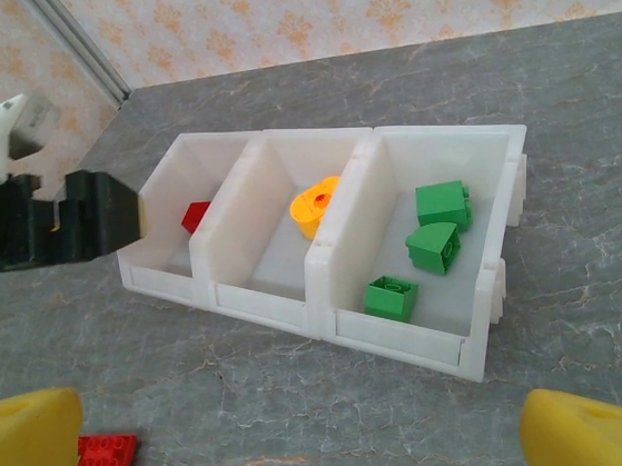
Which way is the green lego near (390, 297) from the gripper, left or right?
Right, judging by the image.

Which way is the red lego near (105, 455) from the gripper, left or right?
Left, judging by the image.

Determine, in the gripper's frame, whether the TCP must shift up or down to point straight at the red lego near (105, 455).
For pointing at the red lego near (105, 455), the required vertical shift in the gripper's frame is down.

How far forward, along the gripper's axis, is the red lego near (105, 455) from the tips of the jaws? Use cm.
Looks like 18.3cm.

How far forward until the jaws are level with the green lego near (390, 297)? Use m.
Approximately 0.211m.

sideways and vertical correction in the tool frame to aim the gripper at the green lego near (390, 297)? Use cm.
It's 6.6cm right and 10.6cm down in the gripper's frame.

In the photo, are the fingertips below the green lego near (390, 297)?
Yes.

